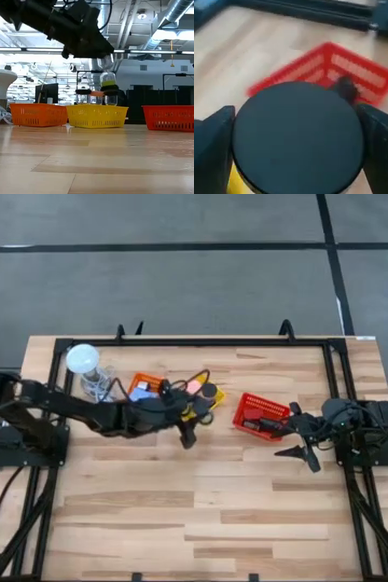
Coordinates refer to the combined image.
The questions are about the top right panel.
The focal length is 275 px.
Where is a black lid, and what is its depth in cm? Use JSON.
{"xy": [297, 136], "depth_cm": 9.1}
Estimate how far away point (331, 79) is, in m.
0.40
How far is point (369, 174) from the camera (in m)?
0.09
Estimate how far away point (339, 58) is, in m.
0.38
